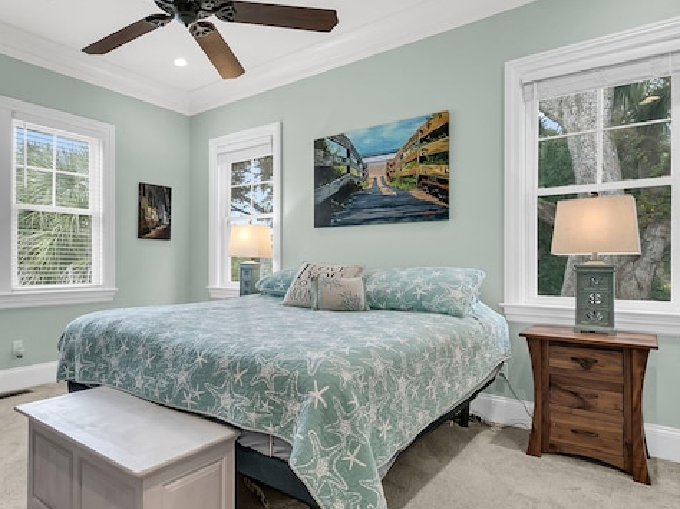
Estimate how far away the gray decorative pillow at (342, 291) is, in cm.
284.2
